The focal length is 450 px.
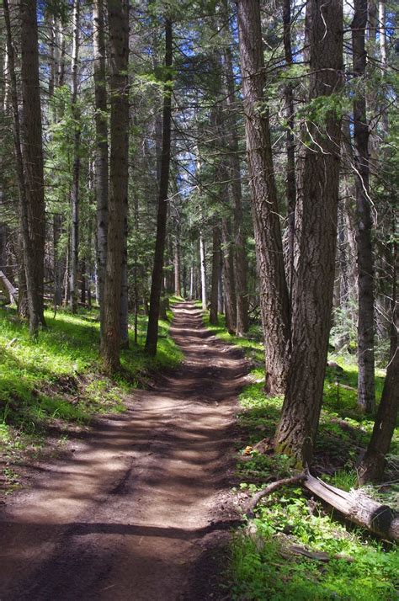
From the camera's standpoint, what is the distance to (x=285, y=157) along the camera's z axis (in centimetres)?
1294

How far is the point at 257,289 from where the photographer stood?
24.1 m

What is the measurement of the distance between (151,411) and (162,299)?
15811mm

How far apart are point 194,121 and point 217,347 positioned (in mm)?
9059

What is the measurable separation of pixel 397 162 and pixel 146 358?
8.12 metres

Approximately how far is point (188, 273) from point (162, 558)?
241 ft

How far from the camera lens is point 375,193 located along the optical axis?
7699mm

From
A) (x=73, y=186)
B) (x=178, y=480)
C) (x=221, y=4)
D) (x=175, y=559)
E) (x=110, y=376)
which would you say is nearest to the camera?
(x=175, y=559)

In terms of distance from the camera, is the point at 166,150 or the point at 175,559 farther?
the point at 166,150

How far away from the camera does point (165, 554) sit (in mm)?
3992

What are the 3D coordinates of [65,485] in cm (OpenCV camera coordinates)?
(-156, 214, 525)

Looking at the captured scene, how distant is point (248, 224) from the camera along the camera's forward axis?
25.9 m

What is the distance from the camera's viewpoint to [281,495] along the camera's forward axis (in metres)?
5.14

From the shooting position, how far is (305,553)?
4066mm

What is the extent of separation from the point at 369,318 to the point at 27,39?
10.5 metres

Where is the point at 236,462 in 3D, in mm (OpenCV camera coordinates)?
(508, 2196, 6141)

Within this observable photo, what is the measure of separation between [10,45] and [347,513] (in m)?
9.84

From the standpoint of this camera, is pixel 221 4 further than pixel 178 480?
Yes

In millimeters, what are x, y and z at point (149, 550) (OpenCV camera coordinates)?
(-446, 2222, 4035)

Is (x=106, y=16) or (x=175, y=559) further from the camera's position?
(x=106, y=16)

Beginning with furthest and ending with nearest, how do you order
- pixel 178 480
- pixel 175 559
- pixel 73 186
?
pixel 73 186, pixel 178 480, pixel 175 559

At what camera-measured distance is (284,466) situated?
18.6ft

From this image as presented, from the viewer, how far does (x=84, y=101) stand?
36.9 feet
